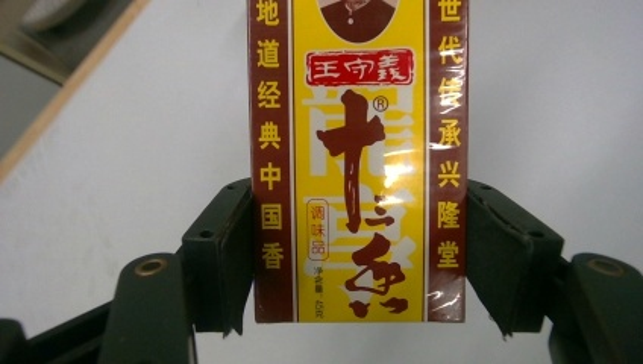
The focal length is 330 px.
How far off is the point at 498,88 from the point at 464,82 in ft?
0.474

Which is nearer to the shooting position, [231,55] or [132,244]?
[132,244]

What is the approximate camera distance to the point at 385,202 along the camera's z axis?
0.264ft

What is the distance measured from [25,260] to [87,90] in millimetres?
167

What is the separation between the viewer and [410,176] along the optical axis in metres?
0.080

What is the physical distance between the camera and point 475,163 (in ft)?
0.624

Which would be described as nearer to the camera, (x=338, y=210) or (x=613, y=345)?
(x=613, y=345)

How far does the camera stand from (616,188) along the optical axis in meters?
0.165

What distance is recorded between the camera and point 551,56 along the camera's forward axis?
19.3 centimetres

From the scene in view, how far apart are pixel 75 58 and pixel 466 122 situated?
1.829 meters

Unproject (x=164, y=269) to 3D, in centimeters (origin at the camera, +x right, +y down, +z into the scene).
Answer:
(-2.9, 1.6, 6.1)

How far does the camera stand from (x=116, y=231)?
26.2 centimetres

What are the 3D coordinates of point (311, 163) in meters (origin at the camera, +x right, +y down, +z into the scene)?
(-0.003, -0.005, 0.080)

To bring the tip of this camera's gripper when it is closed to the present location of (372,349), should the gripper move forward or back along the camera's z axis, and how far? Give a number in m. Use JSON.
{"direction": "forward", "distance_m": 0.066}

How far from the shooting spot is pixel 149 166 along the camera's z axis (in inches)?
10.66

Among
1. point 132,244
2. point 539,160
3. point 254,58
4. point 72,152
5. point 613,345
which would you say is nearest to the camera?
point 613,345

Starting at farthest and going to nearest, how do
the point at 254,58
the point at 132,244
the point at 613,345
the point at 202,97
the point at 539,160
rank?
1. the point at 202,97
2. the point at 132,244
3. the point at 539,160
4. the point at 254,58
5. the point at 613,345

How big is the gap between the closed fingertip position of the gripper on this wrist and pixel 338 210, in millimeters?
33

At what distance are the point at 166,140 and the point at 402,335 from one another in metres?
0.231

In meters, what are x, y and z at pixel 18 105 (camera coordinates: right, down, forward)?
(-1.020, -0.258, 1.100)

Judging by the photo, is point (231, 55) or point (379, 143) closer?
point (379, 143)

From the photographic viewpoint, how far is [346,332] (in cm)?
18.6

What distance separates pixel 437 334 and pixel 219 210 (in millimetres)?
148

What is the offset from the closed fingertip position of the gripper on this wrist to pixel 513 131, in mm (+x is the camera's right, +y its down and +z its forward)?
(101, -37, 75)

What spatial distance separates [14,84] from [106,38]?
1034mm

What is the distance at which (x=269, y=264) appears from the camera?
0.082 m

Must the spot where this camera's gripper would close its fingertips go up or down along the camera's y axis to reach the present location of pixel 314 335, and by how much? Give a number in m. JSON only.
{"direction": "down", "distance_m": 0.082}
